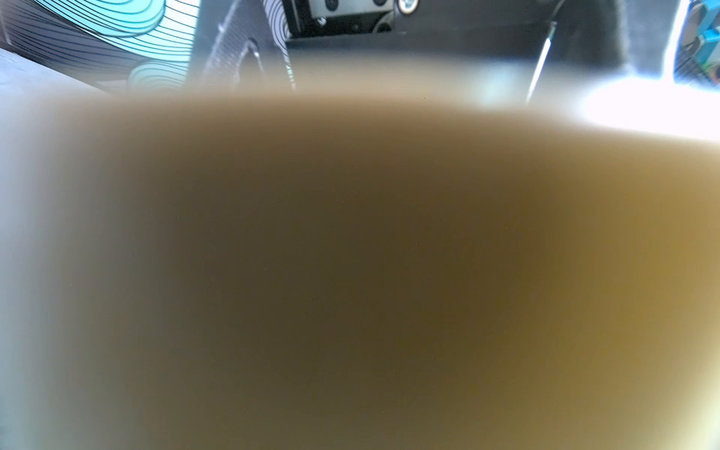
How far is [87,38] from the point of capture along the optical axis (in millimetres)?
502

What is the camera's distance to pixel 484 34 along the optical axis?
0.294ft

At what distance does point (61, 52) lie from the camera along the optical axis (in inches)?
20.23

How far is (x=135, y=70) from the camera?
54.0 cm

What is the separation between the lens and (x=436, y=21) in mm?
95

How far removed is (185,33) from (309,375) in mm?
681

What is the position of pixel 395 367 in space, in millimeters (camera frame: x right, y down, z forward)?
(8, 27, 52)

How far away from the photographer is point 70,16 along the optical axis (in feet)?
1.570

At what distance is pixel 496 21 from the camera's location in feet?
0.289

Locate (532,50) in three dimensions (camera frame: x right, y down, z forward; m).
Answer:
(0.060, -0.057, 0.086)

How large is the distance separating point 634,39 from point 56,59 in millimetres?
874

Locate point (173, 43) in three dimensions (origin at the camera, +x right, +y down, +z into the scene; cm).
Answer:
(-37.2, -35.6, 51.3)

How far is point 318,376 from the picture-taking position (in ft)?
0.171

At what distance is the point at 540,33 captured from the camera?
8.5 centimetres
